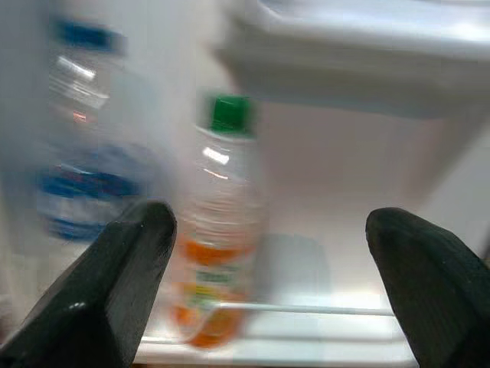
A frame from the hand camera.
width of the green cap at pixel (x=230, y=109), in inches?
about 0.9 in
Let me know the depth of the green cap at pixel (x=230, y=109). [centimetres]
about 18.5 cm
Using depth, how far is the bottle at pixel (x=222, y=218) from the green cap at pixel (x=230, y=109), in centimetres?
about 6.9 cm
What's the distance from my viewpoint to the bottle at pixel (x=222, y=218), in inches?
about 8.0 in
